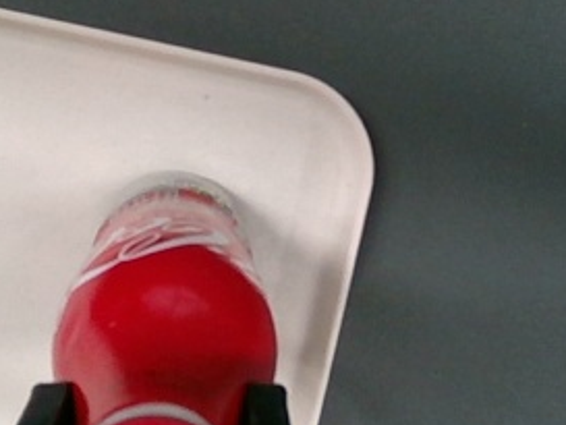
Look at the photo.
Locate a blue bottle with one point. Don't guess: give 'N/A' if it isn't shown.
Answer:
N/A
Point to the coke bottle, then give the depth in millimeters. Don't guess: give 'N/A' if it isn't shown.
Answer:
(158, 328), 147 mm
